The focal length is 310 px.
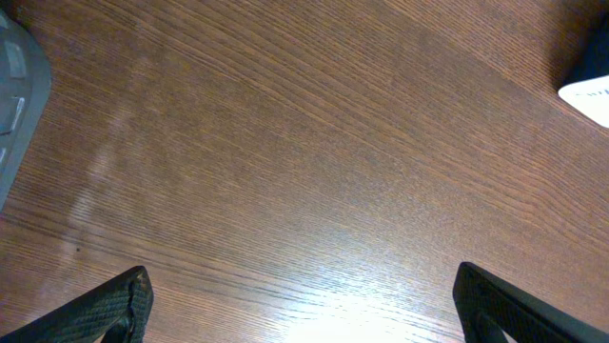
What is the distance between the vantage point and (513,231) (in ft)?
1.001

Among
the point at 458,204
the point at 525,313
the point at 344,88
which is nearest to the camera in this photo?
the point at 525,313

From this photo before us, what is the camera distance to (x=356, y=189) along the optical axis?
26.6cm

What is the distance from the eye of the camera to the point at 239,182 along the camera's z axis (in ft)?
0.810

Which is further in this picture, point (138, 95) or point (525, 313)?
point (138, 95)

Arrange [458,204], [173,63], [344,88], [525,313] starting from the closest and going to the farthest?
1. [525,313]
2. [173,63]
3. [344,88]
4. [458,204]

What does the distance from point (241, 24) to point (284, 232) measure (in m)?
0.165

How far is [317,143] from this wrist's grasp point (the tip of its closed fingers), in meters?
0.167

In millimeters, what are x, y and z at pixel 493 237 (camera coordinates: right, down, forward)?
(186, 64, 302)

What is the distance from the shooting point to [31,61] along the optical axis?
7.23 inches

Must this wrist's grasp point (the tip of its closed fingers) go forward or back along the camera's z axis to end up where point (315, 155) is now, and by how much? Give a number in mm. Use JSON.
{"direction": "forward", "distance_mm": 158}

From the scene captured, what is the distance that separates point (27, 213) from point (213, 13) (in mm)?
199

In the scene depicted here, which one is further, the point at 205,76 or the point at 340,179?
the point at 340,179

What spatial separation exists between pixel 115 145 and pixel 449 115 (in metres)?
0.269

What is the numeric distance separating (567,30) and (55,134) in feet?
1.391

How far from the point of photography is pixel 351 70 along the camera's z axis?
0.244 m

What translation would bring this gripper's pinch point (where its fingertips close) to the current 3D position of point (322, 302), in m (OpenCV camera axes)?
(0.017, 0.086, 0.188)

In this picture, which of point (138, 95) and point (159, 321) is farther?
point (159, 321)

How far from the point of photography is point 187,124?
0.758ft

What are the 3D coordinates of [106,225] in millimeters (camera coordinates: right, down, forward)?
(-153, 41, 235)

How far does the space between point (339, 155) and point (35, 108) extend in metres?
0.212

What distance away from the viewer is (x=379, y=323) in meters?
0.299

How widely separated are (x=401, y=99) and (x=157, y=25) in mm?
192

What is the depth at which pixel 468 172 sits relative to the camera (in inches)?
11.12

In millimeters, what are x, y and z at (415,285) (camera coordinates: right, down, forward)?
(107, 109, 297)

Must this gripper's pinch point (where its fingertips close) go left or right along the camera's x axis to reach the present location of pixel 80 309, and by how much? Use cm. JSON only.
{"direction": "left", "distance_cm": 4.8}

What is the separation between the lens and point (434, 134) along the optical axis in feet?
0.880
